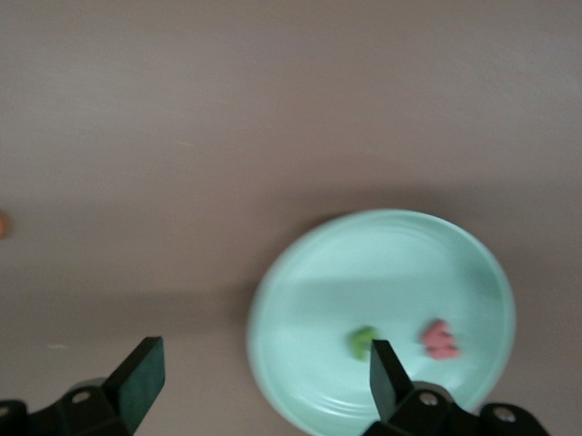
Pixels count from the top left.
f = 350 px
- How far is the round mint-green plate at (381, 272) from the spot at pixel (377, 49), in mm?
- ~163mm
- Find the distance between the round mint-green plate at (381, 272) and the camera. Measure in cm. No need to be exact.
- ~27cm
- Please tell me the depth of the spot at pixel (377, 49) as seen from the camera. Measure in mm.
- ~245mm
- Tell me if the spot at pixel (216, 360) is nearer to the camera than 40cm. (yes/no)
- yes
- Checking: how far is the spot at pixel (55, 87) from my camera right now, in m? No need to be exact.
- ~0.24m
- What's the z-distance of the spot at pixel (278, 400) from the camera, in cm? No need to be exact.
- ~28cm
